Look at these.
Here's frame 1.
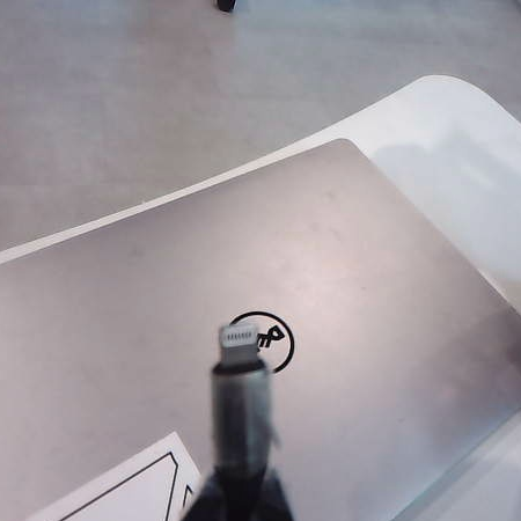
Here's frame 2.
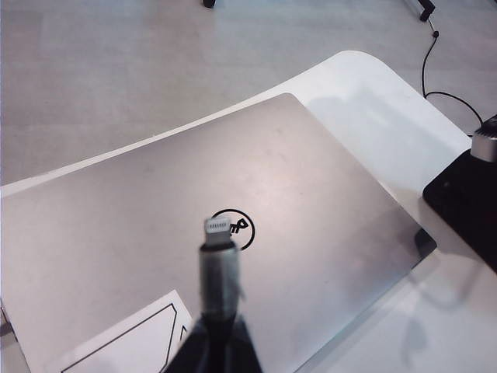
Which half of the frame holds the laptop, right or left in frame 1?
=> left
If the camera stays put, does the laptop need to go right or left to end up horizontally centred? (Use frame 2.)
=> right
